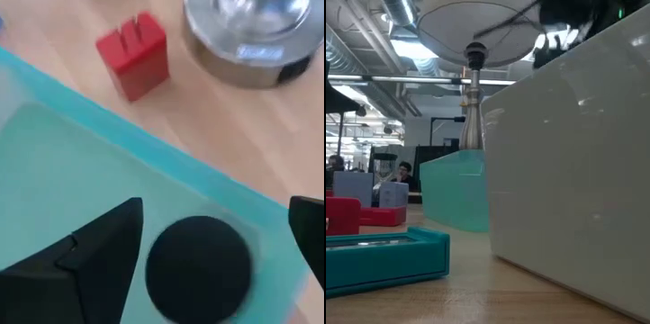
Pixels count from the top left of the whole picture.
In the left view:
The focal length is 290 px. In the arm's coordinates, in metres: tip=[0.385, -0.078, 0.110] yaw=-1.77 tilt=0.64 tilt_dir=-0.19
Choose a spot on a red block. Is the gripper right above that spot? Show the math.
Red block: at (134, 54)
Spot straight below the gripper: (216, 216)
Error right in the picture ≈ -0.052 m
Error up in the picture ≈ 0.115 m
Picture right, in the arm's axes = (cos(yaw), sin(yaw)) = (cos(-1.77), sin(-1.77)) = (-0.198, -0.980)
Picture up, in the arm's axes = (-sin(yaw), cos(yaw)) = (0.980, -0.198)
Move = error right · picture right + error up · picture up = -0.052 · (-0.198, -0.980) + 0.115 · (0.980, -0.198) = (0.123, 0.028) m
Target = tip + move = (0.385, -0.078) + (0.123, 0.028) = (0.508, -0.050) m
Distance to move = √(0.123² + 0.028²) = 0.126 m
Lined up (within 0.02 m)? 0.126 ≥ 0.02, so no
